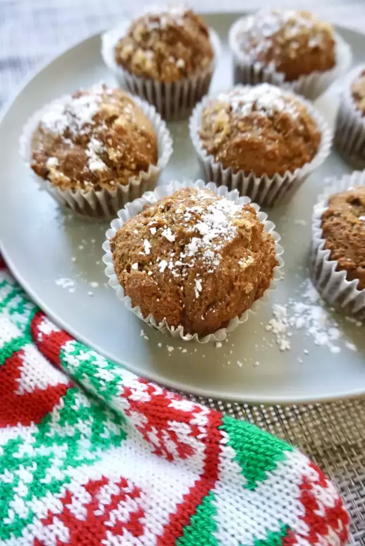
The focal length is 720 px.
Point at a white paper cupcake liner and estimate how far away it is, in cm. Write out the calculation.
Pixel: (153, 199)
Endpoints: (117, 218), (266, 301)
Apparent size = sqrt((266 - 117)**2 + (301 - 218)**2) = 171 px
Actual size ~ 7.0 cm
Distance from the camera = focal length * actual size / apparent size = 720 * 7.0 / 171 = 29.5 cm
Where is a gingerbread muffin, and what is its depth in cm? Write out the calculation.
Pixel: (193, 260)
Endpoints: (112, 261), (275, 260)
Apparent size = sqrt((275 - 112)**2 + (261 - 260)**2) = 163 px
Actual size ~ 6.0 cm
Distance from the camera = focal length * actual size / apparent size = 720 * 6.0 / 163 = 26.5 cm
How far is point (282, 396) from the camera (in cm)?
27.7
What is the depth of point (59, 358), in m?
0.280
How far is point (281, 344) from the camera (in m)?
0.293
